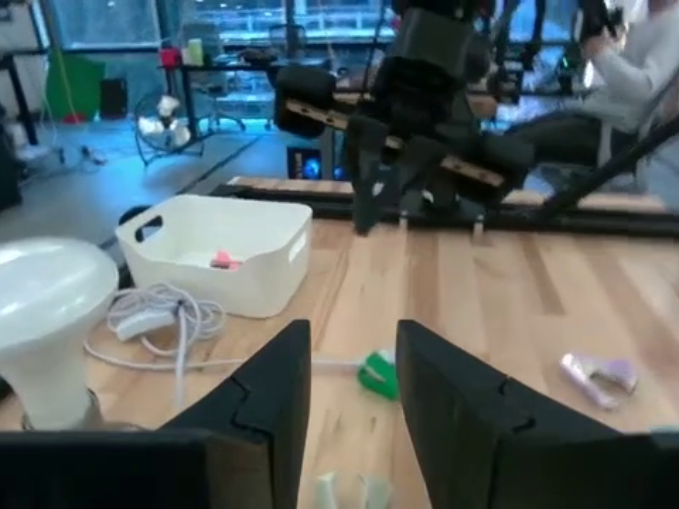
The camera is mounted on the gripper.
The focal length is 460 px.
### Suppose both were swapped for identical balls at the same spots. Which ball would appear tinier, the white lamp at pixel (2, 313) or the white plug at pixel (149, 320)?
the white plug

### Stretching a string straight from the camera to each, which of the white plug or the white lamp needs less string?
the white lamp

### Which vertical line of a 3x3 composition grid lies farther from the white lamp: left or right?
right

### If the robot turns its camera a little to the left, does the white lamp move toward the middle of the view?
yes

